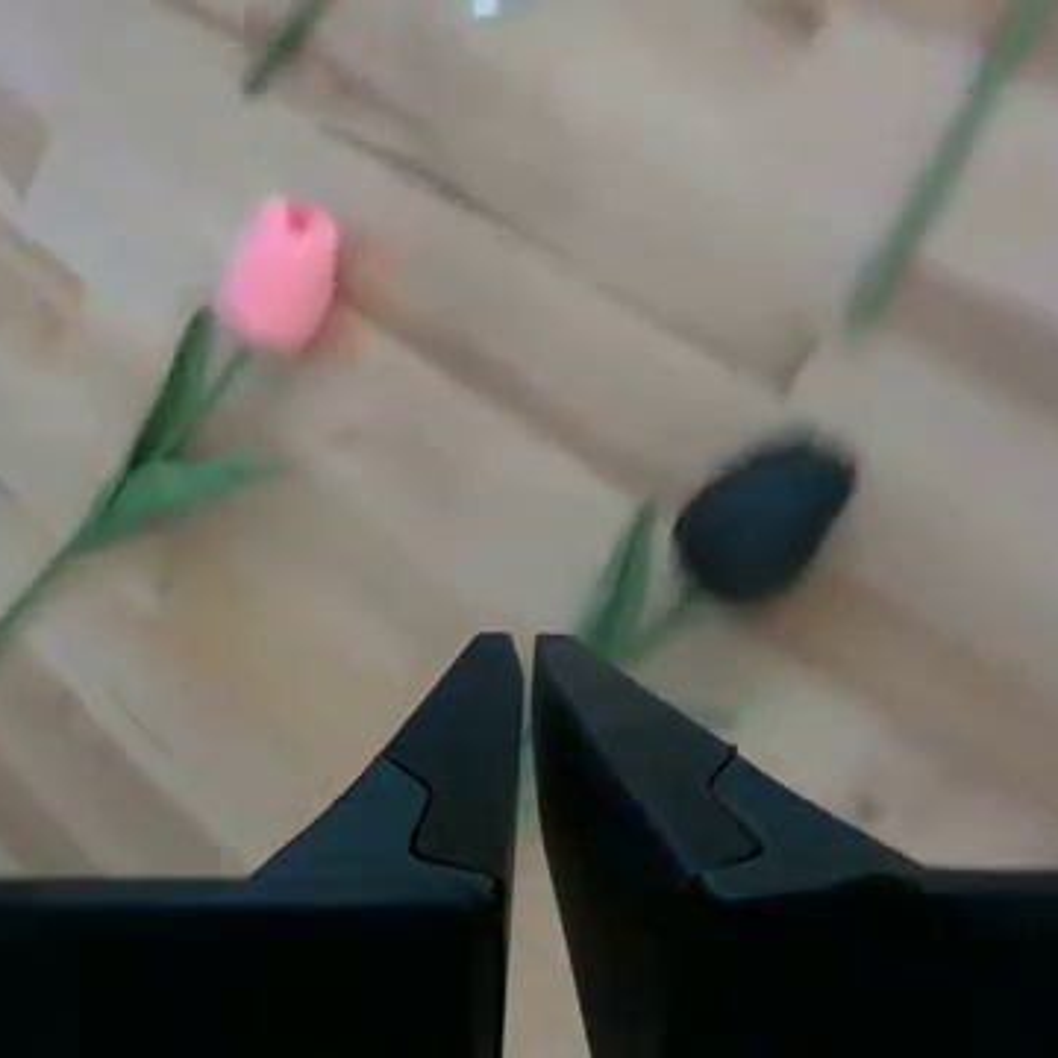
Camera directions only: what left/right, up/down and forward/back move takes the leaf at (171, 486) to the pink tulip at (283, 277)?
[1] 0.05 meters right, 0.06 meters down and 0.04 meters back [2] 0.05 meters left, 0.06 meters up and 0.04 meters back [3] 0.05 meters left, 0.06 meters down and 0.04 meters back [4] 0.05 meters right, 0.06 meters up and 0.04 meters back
[4] 0.05 meters right, 0.06 meters up and 0.04 meters back

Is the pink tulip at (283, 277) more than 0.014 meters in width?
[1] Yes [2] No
[1] Yes

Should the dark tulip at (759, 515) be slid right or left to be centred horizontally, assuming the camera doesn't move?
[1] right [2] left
[2] left

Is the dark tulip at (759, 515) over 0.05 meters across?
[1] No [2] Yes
[1] No

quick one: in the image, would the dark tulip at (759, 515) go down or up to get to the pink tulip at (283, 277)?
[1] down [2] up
[2] up

